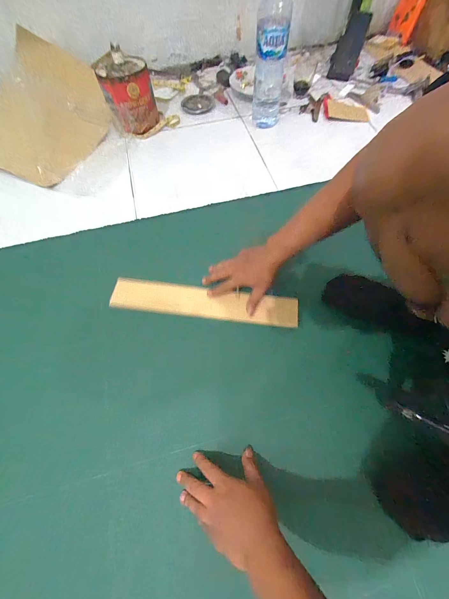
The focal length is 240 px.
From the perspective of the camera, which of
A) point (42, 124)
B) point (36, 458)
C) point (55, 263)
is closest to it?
point (36, 458)

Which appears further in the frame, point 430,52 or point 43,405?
point 430,52

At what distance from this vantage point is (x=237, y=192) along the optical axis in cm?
106.5

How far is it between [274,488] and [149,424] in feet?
1.096

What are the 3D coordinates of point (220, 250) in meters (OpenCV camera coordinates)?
(-0.013, -0.151, 0.741)

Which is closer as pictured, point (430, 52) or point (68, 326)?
point (68, 326)

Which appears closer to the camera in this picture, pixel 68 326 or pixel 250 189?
pixel 68 326

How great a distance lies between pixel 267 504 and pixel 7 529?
50.9 cm

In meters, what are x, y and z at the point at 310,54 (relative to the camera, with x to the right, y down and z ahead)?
(0.384, -1.096, 1.080)

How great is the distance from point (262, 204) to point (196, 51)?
2.895 ft

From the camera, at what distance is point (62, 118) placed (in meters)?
0.795

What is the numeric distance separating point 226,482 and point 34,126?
119.5 centimetres

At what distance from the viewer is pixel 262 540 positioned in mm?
265

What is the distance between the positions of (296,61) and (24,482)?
5.414 ft

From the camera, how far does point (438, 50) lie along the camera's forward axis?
943 mm

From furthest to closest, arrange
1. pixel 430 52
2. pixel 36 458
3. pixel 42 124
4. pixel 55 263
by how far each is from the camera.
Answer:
pixel 430 52, pixel 42 124, pixel 55 263, pixel 36 458

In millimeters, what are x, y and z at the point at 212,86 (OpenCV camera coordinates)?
(-42, -776, 881)

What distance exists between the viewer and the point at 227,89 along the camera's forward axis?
88.0 cm

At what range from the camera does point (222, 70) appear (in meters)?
0.930

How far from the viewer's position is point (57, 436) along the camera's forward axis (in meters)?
0.528

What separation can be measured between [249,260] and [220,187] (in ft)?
2.254

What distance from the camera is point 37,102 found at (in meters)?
0.771

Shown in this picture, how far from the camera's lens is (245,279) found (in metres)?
0.496
